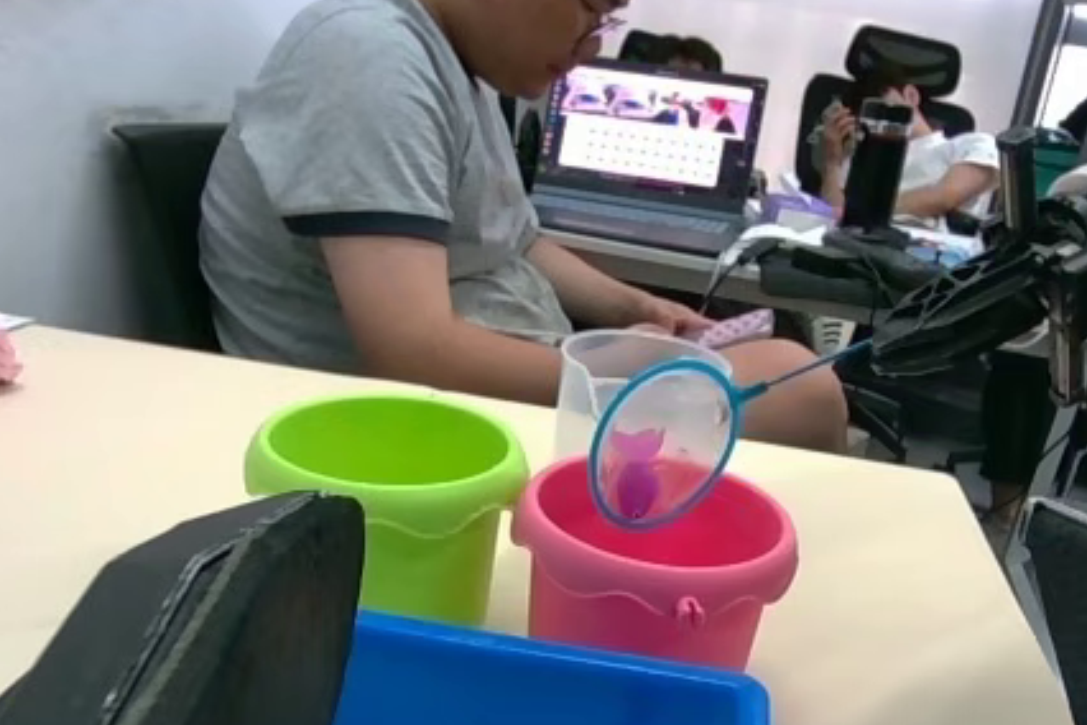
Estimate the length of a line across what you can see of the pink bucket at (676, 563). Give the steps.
Physical size ~ 11.4 cm
Edges: (515, 538), (790, 581)
Apparent size = sqrt((790 - 515)**2 + (581 - 538)**2) = 278 px
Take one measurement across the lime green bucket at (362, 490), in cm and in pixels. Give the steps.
Physical size ~ 10.9 cm
Edges: (249, 455), (497, 533)
Apparent size = sqrt((497 - 249)**2 + (533 - 455)**2) = 260 px
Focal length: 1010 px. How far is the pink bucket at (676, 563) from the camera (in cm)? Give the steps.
Distance from the camera = focal length * physical size / apparent size = 1010 * 11.4 / 278 = 41.4 cm
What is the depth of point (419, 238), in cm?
93.0
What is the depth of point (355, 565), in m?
0.101
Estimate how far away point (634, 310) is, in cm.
124.7
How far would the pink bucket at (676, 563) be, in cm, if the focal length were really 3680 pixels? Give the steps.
Distance from the camera = focal length * physical size / apparent size = 3680 * 11.4 / 278 = 150.9 cm
